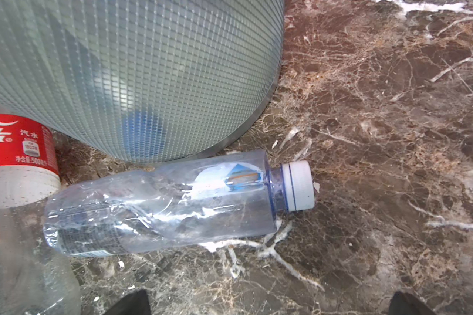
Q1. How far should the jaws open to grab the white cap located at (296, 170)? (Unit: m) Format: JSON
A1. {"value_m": 0.019}

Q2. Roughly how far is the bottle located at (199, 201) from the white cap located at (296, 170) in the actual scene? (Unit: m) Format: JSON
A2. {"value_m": 0.064}

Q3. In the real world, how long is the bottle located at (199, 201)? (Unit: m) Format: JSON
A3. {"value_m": 0.179}

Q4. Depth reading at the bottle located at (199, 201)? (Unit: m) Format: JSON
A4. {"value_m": 0.155}

